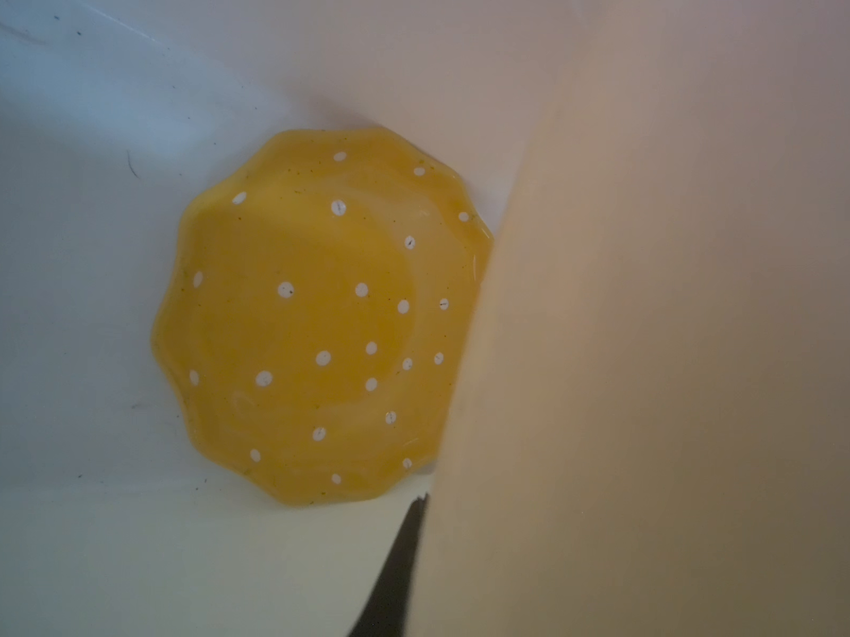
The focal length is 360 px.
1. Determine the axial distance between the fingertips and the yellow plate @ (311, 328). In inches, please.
4.4 inches
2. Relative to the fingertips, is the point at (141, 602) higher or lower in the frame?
lower
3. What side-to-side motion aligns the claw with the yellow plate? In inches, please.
3.1 inches to the left
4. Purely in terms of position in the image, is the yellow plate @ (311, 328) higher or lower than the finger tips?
higher
